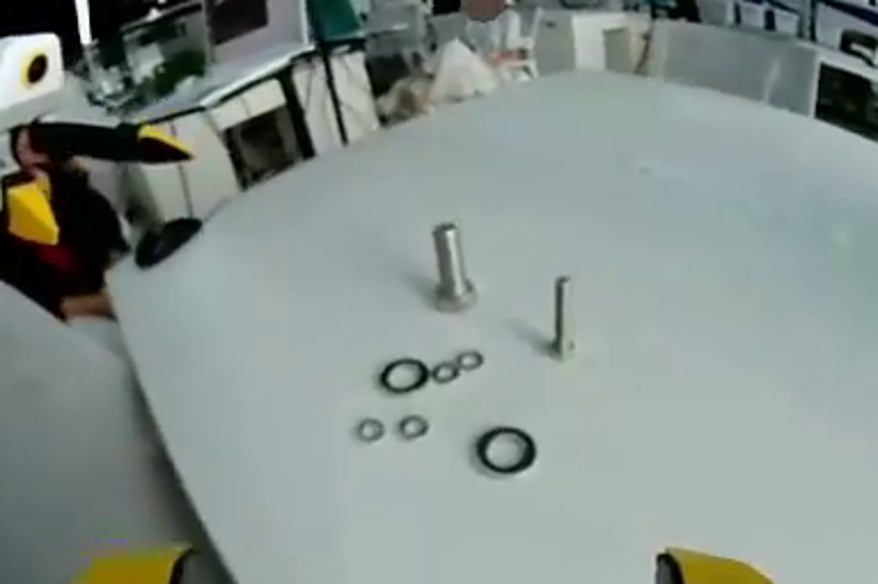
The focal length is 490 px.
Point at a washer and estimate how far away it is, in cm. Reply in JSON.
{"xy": [489, 438], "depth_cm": 27.5}
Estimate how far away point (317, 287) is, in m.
0.44
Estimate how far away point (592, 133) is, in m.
0.64
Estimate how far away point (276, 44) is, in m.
0.77
